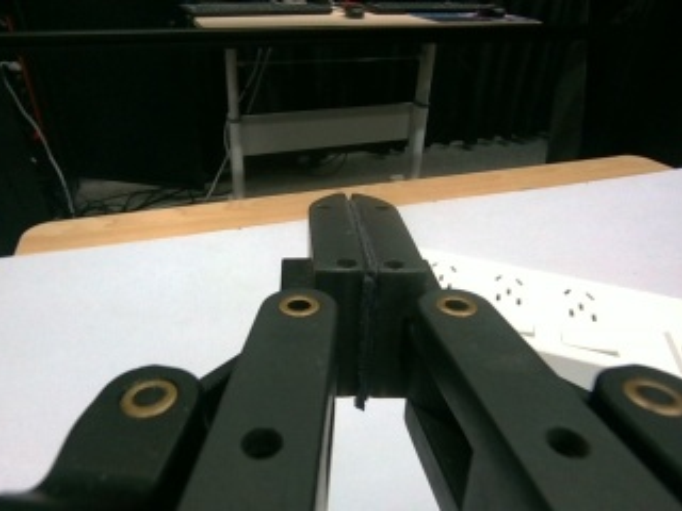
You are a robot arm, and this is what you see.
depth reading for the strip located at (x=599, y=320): 0.29 m
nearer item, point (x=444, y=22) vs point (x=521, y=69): point (x=444, y=22)
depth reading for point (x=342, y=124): 1.81 m
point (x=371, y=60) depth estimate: 2.14 m
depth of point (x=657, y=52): 1.21 m
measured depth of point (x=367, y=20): 1.26 m
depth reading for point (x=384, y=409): 0.25 m
